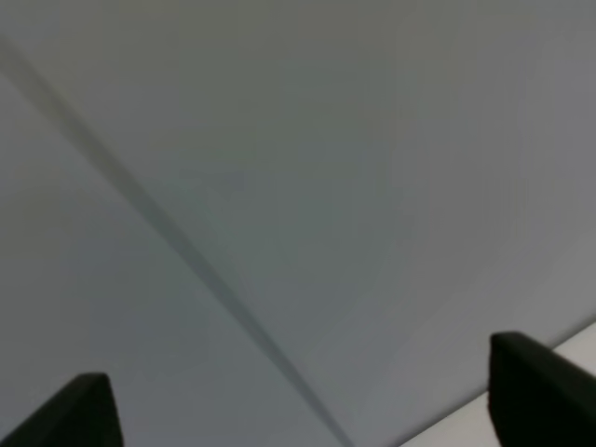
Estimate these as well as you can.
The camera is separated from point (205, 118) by 36.4 centimetres.
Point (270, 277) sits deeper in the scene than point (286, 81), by 8.7 centimetres.
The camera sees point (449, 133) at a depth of 44.7 centimetres.
